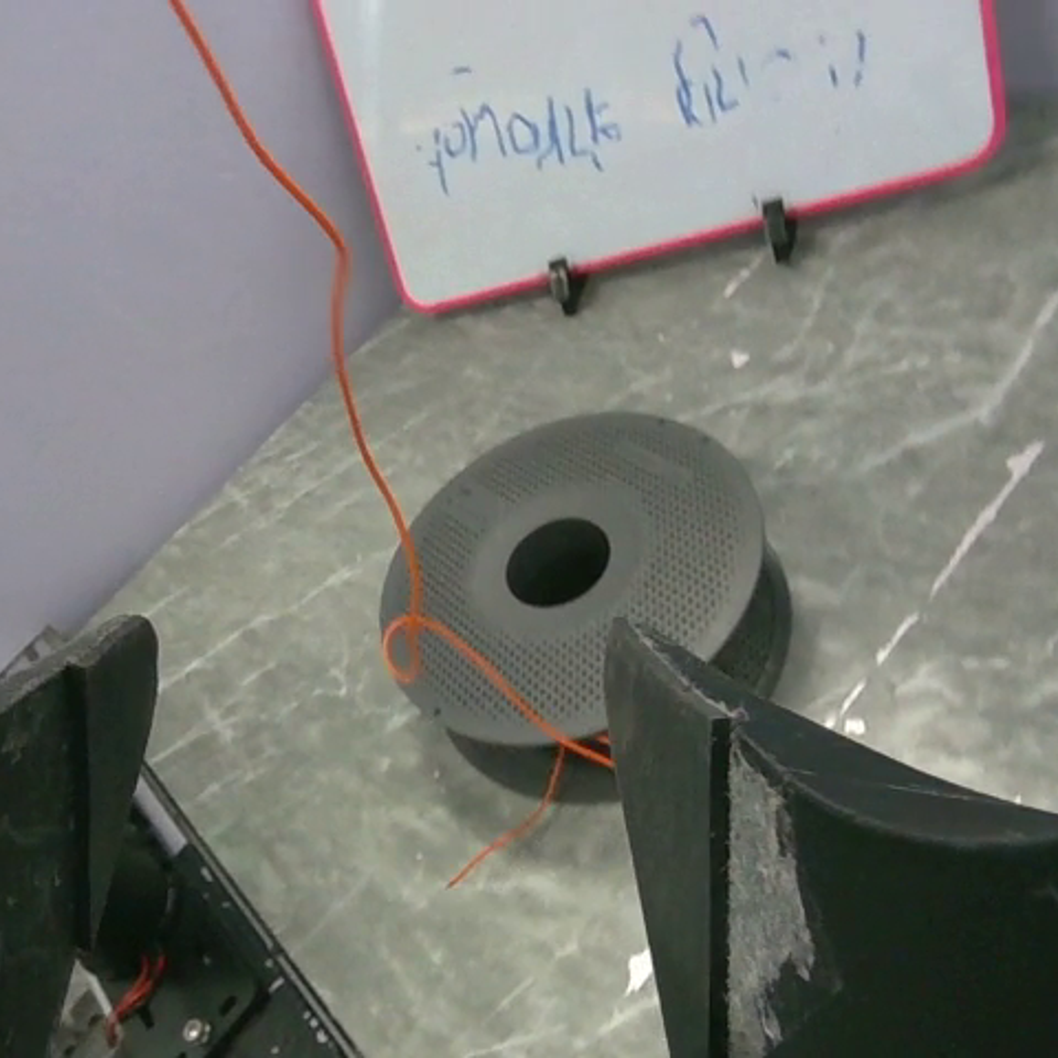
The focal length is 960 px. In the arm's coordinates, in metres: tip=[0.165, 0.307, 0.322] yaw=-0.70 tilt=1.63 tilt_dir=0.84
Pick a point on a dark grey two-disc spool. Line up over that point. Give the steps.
Dark grey two-disc spool: pixel (594, 527)
Spot straight below the gripper: below the picture
Gap right in the picture ≈ -0.019 m
Gap up in the picture ≈ 0.246 m
Picture right, in the arm's axes = (cos(yaw), sin(yaw)) = (cos(-0.70), sin(-0.70)) = (0.765, -0.644)
Picture up, in the arm's axes = (-sin(yaw), cos(yaw)) = (0.644, 0.765)
Move = gap right × picture right + gap up × picture up = -0.019 × (0.765, -0.644) + 0.246 × (0.644, 0.765) = (0.144, 0.200) m
New position = tip + move = (0.165, 0.307) + (0.144, 0.200) = (0.309, 0.507) m
Length of the move = √(0.144² + 0.200²) = 0.246 m
Lined up before the move (within 0.02 m)? 0.246 ≥ 0.02, so no
